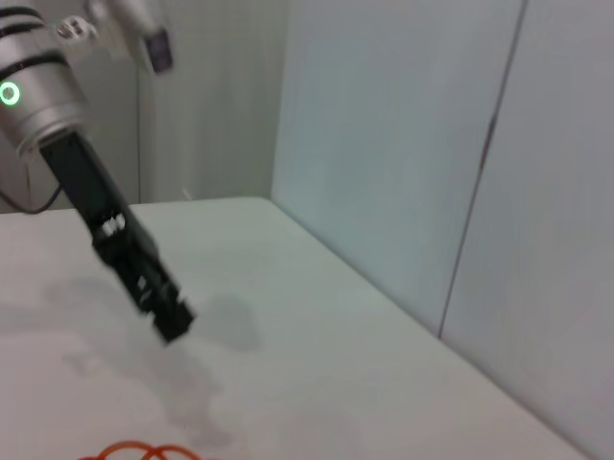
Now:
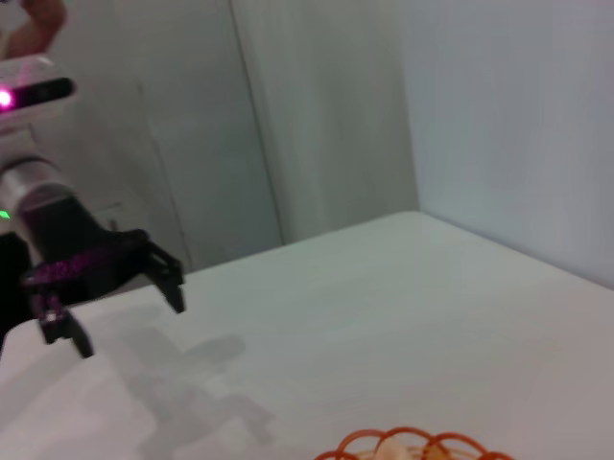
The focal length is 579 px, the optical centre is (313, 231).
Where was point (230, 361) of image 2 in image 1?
[13, 334]
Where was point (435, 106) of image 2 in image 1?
[301, 103]
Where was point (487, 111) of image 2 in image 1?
[346, 124]
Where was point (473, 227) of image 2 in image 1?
[311, 230]
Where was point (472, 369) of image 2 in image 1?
[265, 382]
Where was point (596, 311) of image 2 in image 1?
[393, 340]
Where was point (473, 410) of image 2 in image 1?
[252, 427]
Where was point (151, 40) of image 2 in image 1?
out of view
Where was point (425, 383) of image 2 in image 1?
[215, 391]
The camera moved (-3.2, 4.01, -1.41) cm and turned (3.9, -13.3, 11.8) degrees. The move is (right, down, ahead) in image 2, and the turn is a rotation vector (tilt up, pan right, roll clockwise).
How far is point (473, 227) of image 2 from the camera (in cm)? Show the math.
Same point in image 1: (311, 230)
Lens distortion: small
With the camera's turn undone = (311, 230) rotated by (-3.9, 13.3, -11.8) degrees = (451, 256)
Parallax in y = 256 - 227 = 29 px
Pixels from centre = 256 - 231 = 25 px
Depth = (focal length * move down - pixels from centre * move ahead) / parallax = (579 * 4.01 - 25 * (-1.41)) / 29 = (2321.79 - (-35.25)) / 29 = 2357.04 / 29 = 81.3 cm
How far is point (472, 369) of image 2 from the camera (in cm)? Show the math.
Same point in image 1: (265, 382)
Lens distortion: small
With the camera's turn undone = (265, 382) rotated by (-3.9, 13.3, -11.8) degrees = (437, 420)
Parallax in y = 420 - 369 = 51 px
Pixels from centre = 420 - 231 = 189 px
Depth = (focal length * move down - pixels from centre * move ahead) / parallax = (579 * 4.01 - 189 * (-1.41)) / 51 = (2321.79 - (-266.49)) / 51 = 2588.28 / 51 = 50.8 cm
